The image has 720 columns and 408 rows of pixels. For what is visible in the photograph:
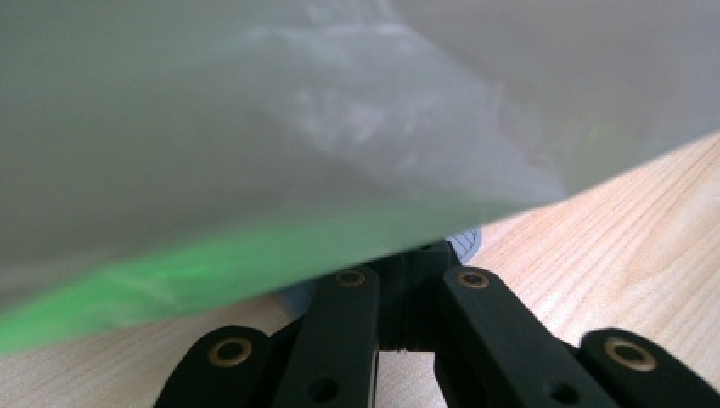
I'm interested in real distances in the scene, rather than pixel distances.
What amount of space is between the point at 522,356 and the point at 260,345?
3.5 cm

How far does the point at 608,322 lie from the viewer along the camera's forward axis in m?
0.12

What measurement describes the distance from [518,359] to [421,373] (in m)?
0.06

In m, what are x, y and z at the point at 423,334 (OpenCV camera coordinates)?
(0.013, 0.027, 0.076)

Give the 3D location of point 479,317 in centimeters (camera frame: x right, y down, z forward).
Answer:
(1.8, 1.7, 5.5)

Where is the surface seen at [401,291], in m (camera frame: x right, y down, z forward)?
(0.009, 0.018, 0.076)

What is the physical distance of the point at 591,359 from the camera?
4.9 cm

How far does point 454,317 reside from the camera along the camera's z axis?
61 mm

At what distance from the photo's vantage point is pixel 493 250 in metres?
0.13

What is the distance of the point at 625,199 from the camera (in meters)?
0.16

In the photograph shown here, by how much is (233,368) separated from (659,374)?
0.05m

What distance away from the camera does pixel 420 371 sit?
95 mm

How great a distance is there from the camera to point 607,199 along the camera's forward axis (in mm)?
156

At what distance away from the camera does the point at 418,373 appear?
0.10 m

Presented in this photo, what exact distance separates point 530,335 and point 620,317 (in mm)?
104

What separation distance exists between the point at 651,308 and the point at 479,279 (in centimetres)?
10.7

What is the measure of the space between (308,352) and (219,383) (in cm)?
1.1

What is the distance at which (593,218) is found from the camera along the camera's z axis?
14.7 cm
